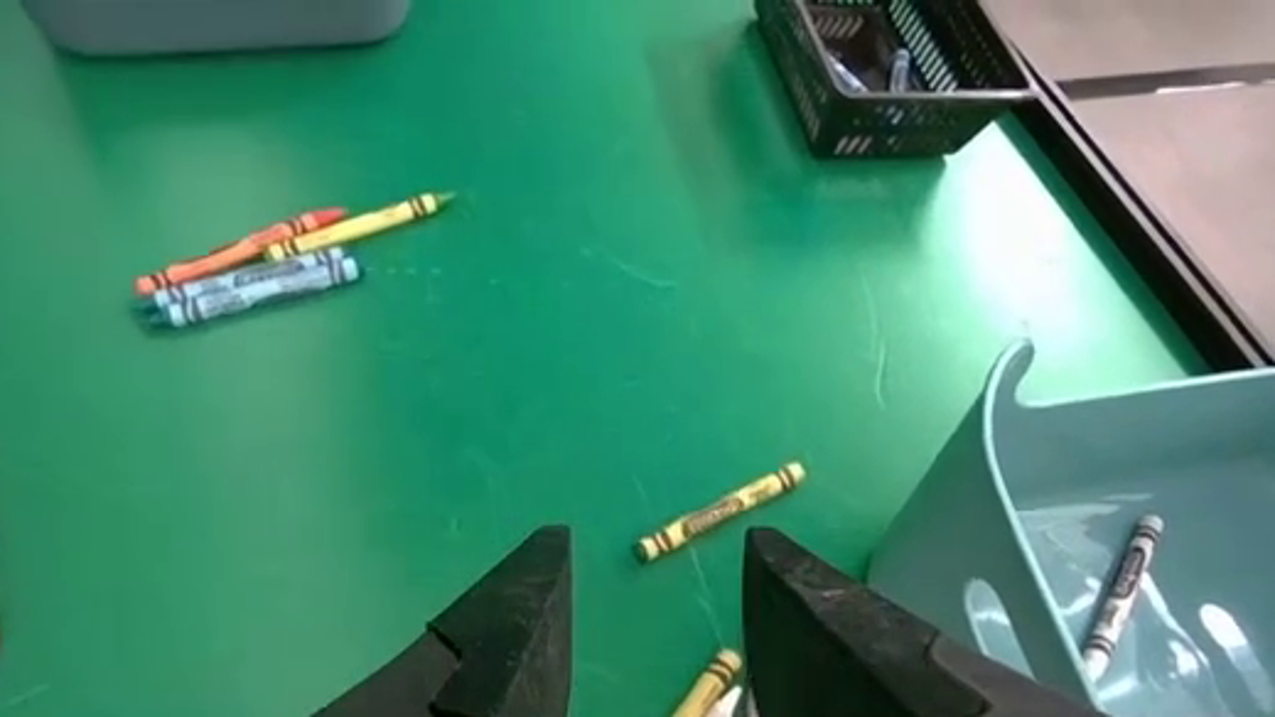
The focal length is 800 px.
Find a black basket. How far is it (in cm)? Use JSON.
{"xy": [922, 121], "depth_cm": 40.8}
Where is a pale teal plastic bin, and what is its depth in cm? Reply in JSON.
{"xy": [1244, 453], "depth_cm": 35.3}
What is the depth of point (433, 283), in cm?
35.5
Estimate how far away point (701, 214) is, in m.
0.399
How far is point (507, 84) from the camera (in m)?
0.424
